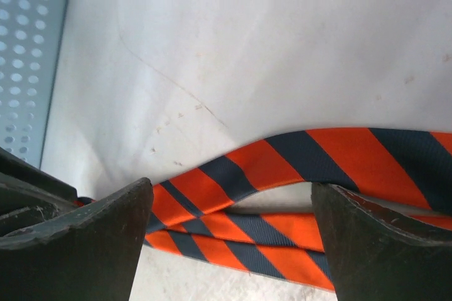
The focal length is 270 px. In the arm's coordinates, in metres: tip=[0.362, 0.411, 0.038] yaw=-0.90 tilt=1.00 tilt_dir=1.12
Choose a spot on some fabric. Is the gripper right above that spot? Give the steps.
Fabric: at (422, 169)
Where the gripper would land: (251, 178)
Error right in the picture ≈ 0.087 m
Error up in the picture ≈ 0.009 m
Picture right, in the arm's axes = (cos(yaw), sin(yaw)) = (cos(-0.90), sin(-0.90)) = (0.622, -0.783)
Picture up, in the arm's axes = (-sin(yaw), cos(yaw)) = (0.783, 0.622)
Move = error right × picture right + error up × picture up = 0.087 × (0.622, -0.783) + 0.009 × (0.783, 0.622) = (0.061, -0.063) m
New position = tip + move = (0.362, 0.411) + (0.061, -0.063) = (0.423, 0.348) m
Length of the move = √(0.061² + (-0.063)²) = 0.088 m
Lined up (within 0.02 m)? 0.088 ≥ 0.02, so no
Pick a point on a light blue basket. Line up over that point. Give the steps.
Light blue basket: at (14, 27)
Where the gripper would land: (251, 178)
Error right in the picture ≈ -0.243 m
Error up in the picture ≈ 0.139 m
Picture right, in the arm's axes = (cos(yaw), sin(yaw)) = (cos(-0.90), sin(-0.90)) = (0.622, -0.783)
Picture up, in the arm's axes = (-sin(yaw), cos(yaw)) = (0.783, 0.622)
Move = error right × picture right + error up × picture up = -0.243 × (0.622, -0.783) + 0.139 × (0.783, 0.622) = (-0.042, 0.277) m
New position = tip + move = (0.362, 0.411) + (-0.042, 0.277) = (0.320, 0.688) m
Length of the move = √((-0.042)² + 0.277²) = 0.280 m
Lined up before moving (within 0.02 m)? 0.280 ≥ 0.02, so no
